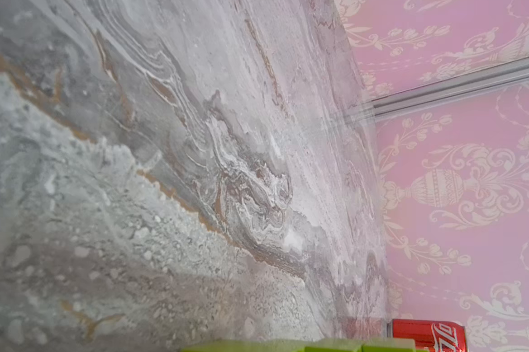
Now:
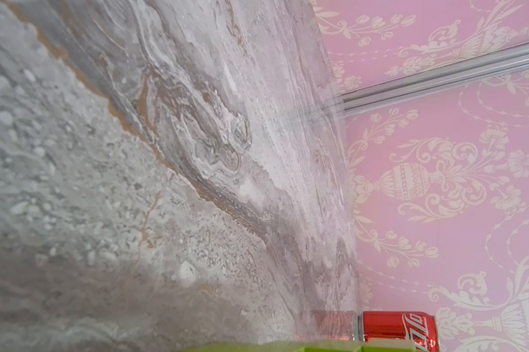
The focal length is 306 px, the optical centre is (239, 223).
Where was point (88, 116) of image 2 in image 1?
[188, 231]
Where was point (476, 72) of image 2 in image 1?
[515, 76]
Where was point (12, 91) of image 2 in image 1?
[150, 235]
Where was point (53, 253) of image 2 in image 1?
[174, 337]
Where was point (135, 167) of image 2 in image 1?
[215, 256]
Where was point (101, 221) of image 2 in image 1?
[198, 305]
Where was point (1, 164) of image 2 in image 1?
[147, 287]
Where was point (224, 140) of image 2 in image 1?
[272, 204]
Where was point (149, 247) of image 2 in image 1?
[225, 314]
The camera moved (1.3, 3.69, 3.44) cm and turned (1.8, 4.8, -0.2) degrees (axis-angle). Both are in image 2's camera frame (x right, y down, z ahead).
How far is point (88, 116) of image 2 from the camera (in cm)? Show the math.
Same point in image 1: (188, 231)
Lens distortion: small, but non-square pixels can throw off triangulation
Depth by eye ≈ 9.1 cm
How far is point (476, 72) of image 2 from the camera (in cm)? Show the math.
Same point in image 1: (515, 76)
Lens distortion: small, but non-square pixels can throw off triangulation
Depth by eye ≈ 63.0 cm
